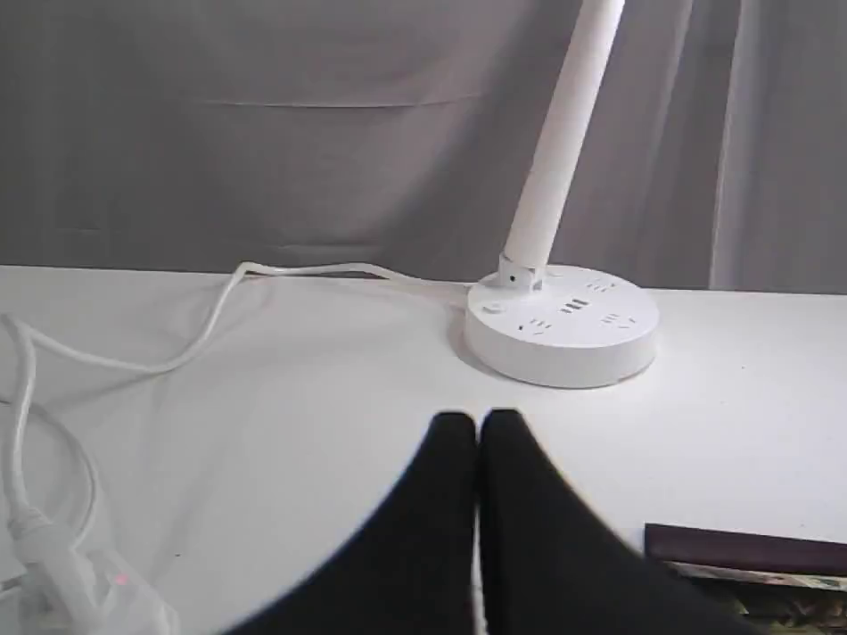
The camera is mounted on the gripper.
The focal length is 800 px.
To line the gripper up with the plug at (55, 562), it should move 0.161 m to the left and 0.145 m down.
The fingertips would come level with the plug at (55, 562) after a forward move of 0.156 m.
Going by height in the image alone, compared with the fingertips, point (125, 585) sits lower.
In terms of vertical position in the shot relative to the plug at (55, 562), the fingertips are further up.
